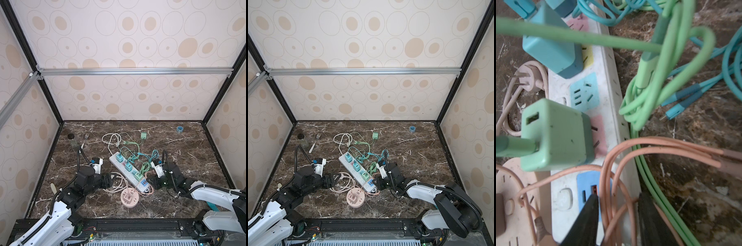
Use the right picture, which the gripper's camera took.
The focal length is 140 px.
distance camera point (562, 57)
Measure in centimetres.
11.8 centimetres
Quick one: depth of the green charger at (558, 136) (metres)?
0.085 metres
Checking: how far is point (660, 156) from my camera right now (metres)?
0.120 metres
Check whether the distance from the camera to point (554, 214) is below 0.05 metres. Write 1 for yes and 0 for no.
0
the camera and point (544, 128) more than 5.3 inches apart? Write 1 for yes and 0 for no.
0
